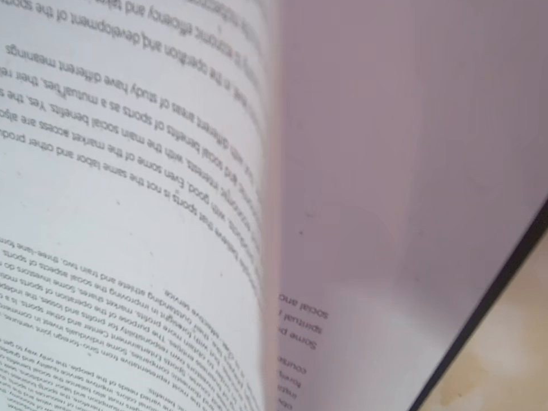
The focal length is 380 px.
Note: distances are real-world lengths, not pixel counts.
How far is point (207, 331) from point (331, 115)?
86 mm

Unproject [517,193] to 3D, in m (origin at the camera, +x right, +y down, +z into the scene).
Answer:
(0.056, -0.002, 0.090)

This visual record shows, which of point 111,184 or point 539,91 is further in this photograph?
point 111,184

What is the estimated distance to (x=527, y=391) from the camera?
0.11 meters

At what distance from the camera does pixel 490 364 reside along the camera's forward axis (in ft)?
0.37

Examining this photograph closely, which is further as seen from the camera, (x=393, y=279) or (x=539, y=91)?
(x=393, y=279)

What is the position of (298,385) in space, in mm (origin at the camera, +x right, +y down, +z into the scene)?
(9, 60, 133)

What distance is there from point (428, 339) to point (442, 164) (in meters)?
0.05

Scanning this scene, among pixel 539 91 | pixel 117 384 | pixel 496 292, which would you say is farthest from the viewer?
pixel 117 384

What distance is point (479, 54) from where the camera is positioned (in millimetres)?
80

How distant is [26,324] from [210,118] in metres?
0.13

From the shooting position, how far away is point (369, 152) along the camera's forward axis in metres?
0.09

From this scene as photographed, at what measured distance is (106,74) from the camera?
10.6cm

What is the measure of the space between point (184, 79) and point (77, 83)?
34 mm

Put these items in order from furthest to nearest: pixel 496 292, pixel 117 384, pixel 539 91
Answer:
1. pixel 117 384
2. pixel 496 292
3. pixel 539 91

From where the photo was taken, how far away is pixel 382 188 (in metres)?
0.10

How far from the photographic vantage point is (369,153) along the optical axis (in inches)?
3.70

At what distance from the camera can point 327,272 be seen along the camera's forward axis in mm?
111

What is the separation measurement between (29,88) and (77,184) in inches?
1.18

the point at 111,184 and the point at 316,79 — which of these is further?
the point at 111,184

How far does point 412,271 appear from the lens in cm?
10.4

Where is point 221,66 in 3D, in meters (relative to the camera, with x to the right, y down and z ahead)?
(-0.013, -0.033, 0.098)

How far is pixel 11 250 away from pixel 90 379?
0.213 feet
